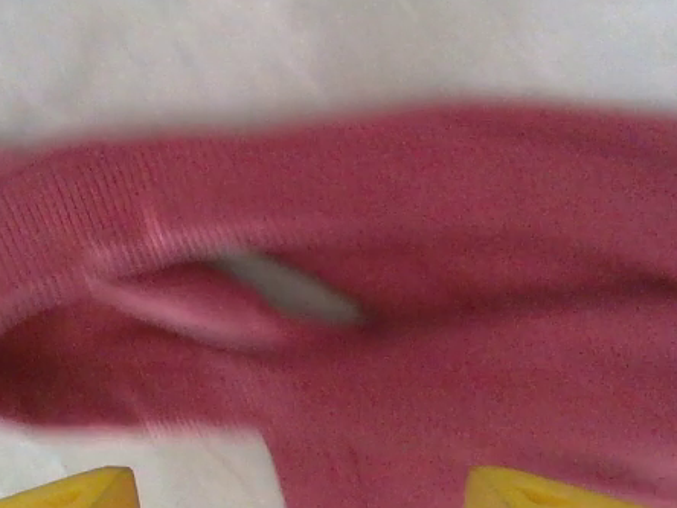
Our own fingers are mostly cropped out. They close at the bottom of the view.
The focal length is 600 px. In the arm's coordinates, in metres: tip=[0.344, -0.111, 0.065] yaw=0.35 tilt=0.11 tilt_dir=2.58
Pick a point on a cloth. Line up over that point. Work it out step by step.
Cloth: pixel (567, 276)
Where the gripper would land: (312, 372)
Offset right in the image ≈ 0.052 m
Offset up in the image ≈ 0.022 m
Image right, in the arm's axes = (cos(yaw), sin(yaw)) = (cos(0.35), sin(0.35)) = (0.939, 0.343)
Image up, in the arm's axes = (-sin(yaw), cos(yaw)) = (-0.343, 0.939)
Move = offset right * image right + offset up * image up = 0.052 * (0.939, 0.343) + 0.022 * (-0.343, 0.939) = (0.041, 0.038) m
New position = tip + move = (0.344, -0.111) + (0.041, 0.038) = (0.385, -0.073) m
Distance to move = sqrt(0.041^2 + 0.038^2) = 0.056 m
Already lined up (within 0.02 m)? 0.056 >= 0.02, so no
